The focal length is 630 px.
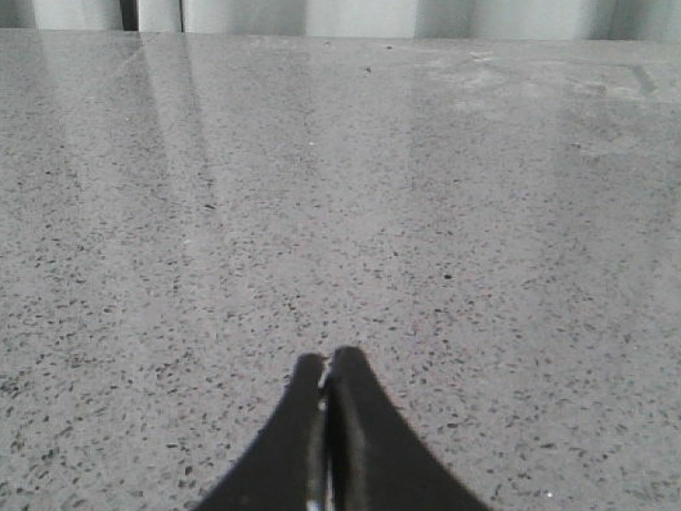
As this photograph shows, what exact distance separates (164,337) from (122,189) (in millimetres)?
130

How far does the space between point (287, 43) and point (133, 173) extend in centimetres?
29.8

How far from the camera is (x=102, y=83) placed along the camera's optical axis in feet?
1.593

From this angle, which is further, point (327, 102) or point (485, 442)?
point (327, 102)

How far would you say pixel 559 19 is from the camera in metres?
0.619

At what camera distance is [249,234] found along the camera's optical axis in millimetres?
298

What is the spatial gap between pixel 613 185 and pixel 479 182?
0.072m

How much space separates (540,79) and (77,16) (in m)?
0.440

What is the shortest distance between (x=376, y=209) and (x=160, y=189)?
11.6 centimetres

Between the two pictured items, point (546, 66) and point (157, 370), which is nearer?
point (157, 370)

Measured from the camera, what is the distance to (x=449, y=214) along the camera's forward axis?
31.9 centimetres

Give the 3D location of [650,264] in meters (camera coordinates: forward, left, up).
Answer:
(0.284, -0.136, -0.004)

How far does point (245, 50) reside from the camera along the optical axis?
0.571m

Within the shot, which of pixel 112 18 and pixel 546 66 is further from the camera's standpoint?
pixel 112 18

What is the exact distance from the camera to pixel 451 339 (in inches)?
9.40

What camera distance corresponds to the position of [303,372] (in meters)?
0.103

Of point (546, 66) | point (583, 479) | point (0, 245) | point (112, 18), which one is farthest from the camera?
point (112, 18)

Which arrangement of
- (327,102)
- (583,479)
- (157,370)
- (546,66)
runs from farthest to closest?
(546,66) > (327,102) > (157,370) > (583,479)

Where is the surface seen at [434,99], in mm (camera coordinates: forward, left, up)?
(469, -70, 116)

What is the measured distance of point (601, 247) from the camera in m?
0.296

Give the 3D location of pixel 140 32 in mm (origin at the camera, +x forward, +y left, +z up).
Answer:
(618, 198, 221)

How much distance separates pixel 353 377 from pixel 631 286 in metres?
0.208

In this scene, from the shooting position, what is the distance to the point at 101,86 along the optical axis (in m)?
0.477
